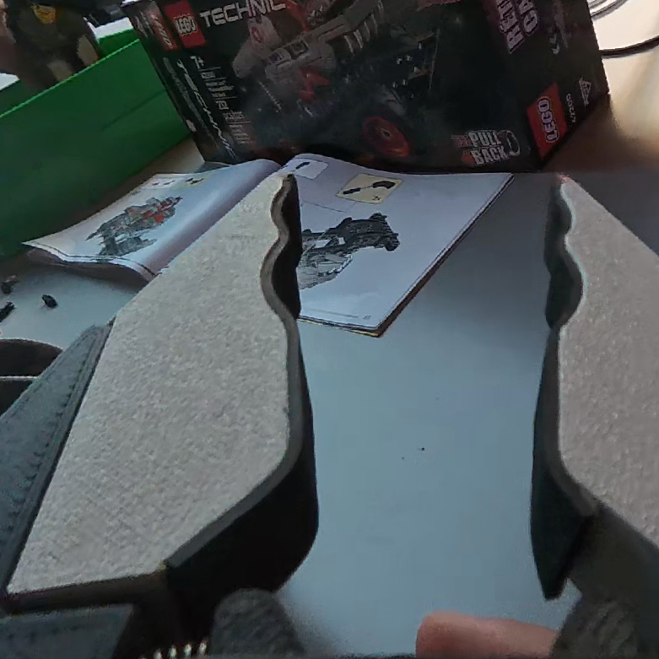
Work out how far the open instruction booklet located at column 385, row 224 is from the green bin located at column 35, row 145. [centimetres] A rough figure will do.
37 cm
what depth is the dark set box located at column 376, row 31 at
[centimetres] A rough figure will do.
34 cm
Distance of the surface at column 436, row 89 from the lens? [centimetres] A rough figure will do.
34 cm
Say the depth of the open instruction booklet located at column 385, row 224. [centimetres] A rough figure will do.
37 cm
depth from camera for the green bin located at column 35, row 145
[centimetres] A rough figure will do.
59 cm
delta depth the surface at column 491, row 618 vs the surface at column 644, row 409? [centimetres] A rough figure will do.
10 cm
